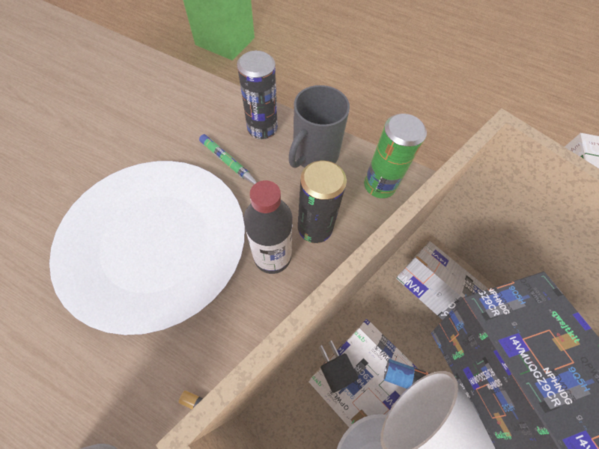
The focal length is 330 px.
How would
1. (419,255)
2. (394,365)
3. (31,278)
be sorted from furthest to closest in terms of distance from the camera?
(31,278) > (419,255) > (394,365)

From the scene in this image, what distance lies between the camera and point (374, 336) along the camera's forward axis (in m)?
0.351

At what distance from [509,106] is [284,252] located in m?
1.979

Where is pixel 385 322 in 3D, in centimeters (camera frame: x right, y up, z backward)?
(11.4, -12.9, -43.0)

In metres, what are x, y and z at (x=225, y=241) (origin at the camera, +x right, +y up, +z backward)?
(-0.105, -0.024, -0.463)

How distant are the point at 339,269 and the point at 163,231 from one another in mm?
334

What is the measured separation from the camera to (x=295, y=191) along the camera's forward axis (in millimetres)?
519

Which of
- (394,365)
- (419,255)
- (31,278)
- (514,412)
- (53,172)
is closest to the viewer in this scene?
(514,412)

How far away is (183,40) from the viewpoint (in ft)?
6.499

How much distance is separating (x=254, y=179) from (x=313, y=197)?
0.189 metres

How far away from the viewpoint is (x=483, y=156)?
0.340 meters

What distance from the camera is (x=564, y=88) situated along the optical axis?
6.237 feet

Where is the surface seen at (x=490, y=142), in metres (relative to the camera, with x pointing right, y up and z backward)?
(0.190, 0.082, -0.325)

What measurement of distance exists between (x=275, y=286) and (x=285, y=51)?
6.218 feet

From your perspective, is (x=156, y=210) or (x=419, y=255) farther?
(x=156, y=210)

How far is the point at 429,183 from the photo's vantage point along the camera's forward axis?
10.54 inches

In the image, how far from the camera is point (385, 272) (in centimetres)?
46.0

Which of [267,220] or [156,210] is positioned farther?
[156,210]

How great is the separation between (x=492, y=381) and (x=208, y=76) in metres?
0.642

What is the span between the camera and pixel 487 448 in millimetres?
227

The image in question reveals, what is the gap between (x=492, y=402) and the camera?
0.217 m

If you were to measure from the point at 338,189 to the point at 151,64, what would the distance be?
20.04 inches
